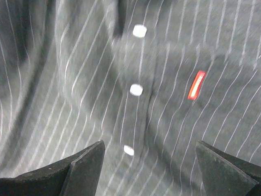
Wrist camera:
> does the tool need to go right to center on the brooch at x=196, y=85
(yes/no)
yes
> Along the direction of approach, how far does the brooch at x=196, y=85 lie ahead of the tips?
About 1.7 inches, forward only.
